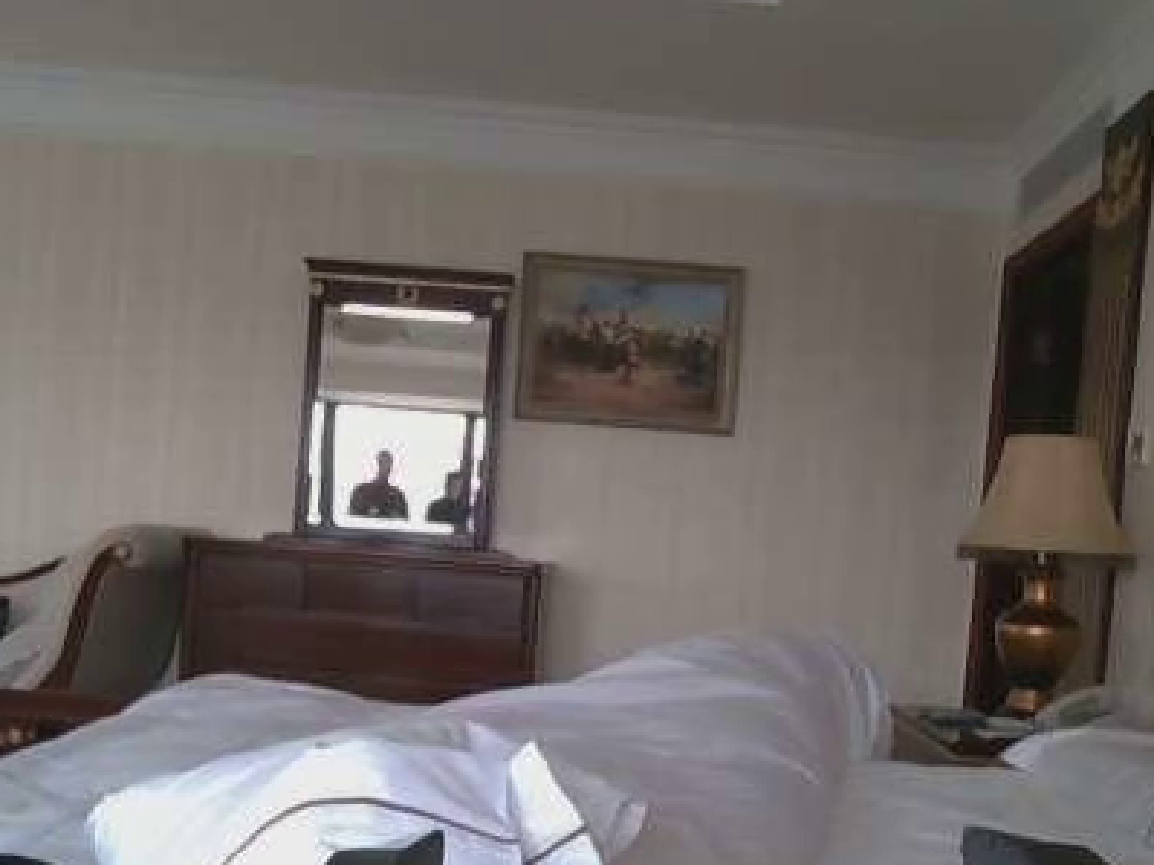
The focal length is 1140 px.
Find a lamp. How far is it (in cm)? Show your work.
Location: (1048, 510)
Endpoints: (1015, 435), (1073, 656)
Size in the image = √((1073 - 1015)² + (656 - 435)²) = 228 px
Physical size ≈ 57.7 cm
Distance from the camera = focal length · physical size / size in the image = 1140 · 57.7 / 228 = 288.5 cm
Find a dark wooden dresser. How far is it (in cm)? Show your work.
Location: (371, 620)
Endpoints: (186, 610), (535, 631)
Size in the image = √((535 - 186)² + (631 - 610)²) = 350 px
Physical size ≈ 113.3 cm
Distance from the camera = focal length · physical size / size in the image = 1140 · 113.3 / 350 = 369.0 cm
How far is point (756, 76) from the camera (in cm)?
365.4
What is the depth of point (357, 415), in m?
4.102
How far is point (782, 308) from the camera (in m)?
4.160
